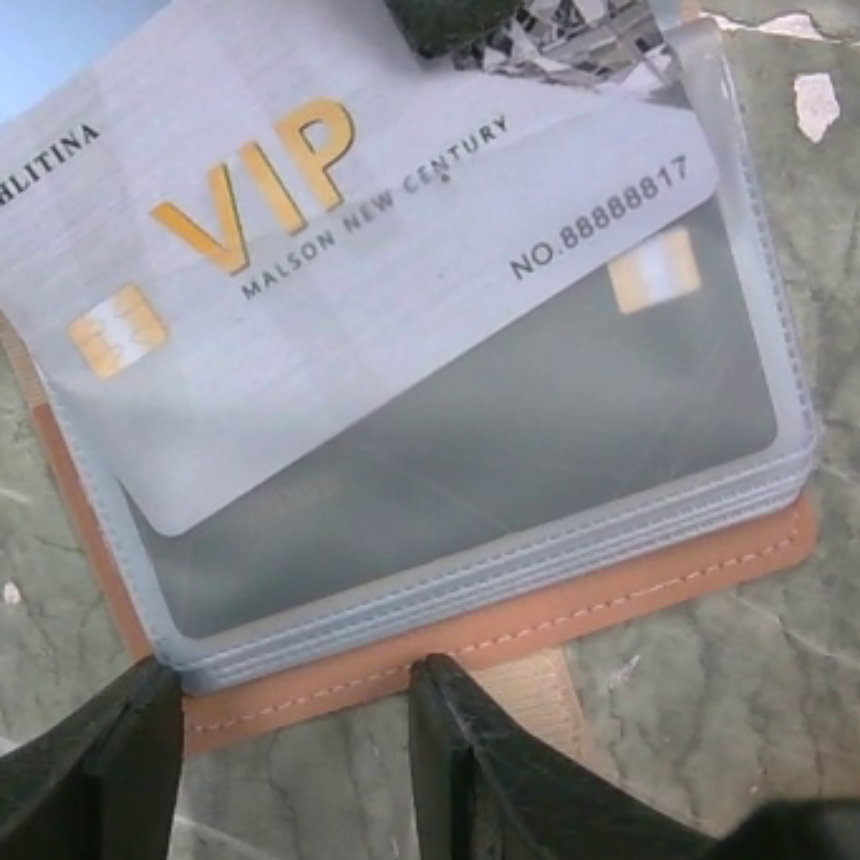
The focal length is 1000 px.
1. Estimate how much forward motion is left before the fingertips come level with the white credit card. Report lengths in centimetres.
around 2.9 centimetres
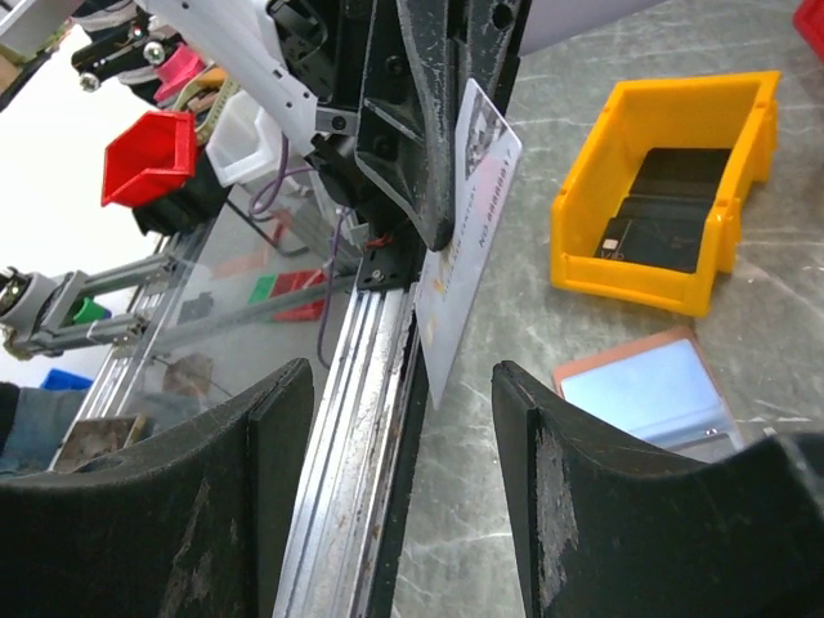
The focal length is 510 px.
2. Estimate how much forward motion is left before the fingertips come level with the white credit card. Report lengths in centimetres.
around 2.7 centimetres
